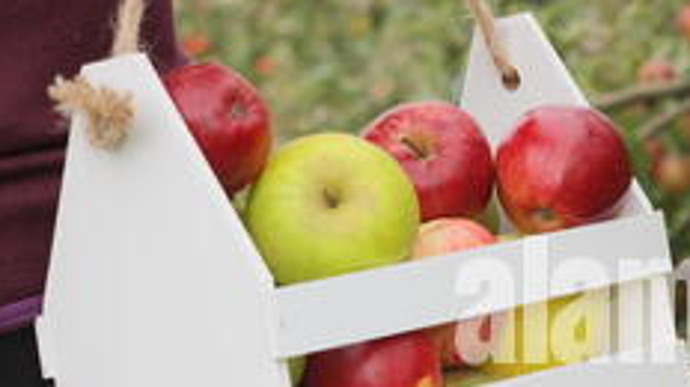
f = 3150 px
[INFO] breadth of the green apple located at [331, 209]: 0.07 m
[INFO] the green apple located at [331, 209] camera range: 1.31 m
